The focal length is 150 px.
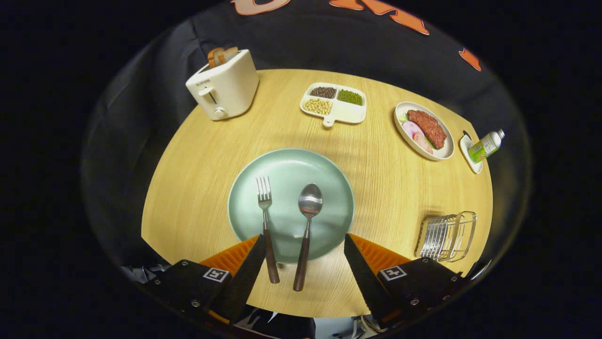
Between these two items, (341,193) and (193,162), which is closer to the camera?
(341,193)

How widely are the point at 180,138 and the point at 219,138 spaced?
0.161m

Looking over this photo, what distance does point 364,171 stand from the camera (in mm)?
281

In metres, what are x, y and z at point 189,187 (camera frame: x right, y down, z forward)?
(-0.258, 0.029, 0.274)

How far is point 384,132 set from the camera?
12.59 inches

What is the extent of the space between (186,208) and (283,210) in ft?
0.738

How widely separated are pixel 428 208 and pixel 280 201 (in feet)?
0.994

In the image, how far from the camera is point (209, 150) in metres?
0.311

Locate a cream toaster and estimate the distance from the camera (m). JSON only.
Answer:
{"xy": [225, 84], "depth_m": 0.236}

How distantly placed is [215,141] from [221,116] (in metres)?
0.075

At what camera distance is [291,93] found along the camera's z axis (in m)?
0.391

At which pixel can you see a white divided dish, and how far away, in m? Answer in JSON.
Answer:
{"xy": [335, 103], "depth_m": 0.339}

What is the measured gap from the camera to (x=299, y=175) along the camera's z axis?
271mm

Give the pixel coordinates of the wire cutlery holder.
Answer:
(447, 235)

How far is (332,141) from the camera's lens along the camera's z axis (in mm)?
311

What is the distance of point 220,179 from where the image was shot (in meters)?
0.280

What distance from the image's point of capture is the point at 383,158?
0.291 m

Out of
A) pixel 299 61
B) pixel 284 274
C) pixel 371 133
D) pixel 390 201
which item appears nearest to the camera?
pixel 284 274

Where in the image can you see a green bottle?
(486,145)

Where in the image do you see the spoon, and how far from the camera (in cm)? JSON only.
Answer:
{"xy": [307, 226], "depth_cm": 23.3}

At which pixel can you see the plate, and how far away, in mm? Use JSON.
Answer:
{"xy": [287, 165], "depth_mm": 279}

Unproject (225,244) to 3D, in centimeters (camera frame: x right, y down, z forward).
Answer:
(-14.6, 14.6, 23.1)

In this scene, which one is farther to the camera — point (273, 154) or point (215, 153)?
point (215, 153)
